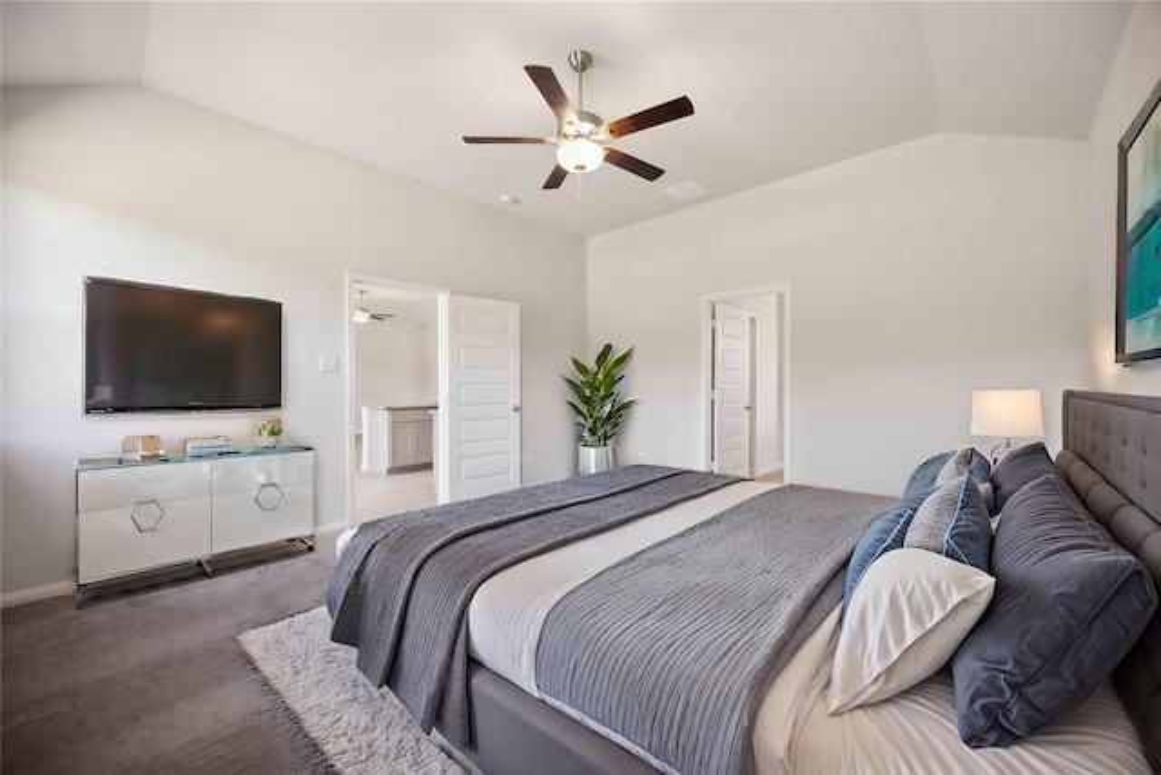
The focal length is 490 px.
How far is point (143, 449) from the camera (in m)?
2.961
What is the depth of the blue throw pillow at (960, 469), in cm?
184.3
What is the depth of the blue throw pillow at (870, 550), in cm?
131.3
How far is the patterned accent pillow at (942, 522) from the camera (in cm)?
120.2
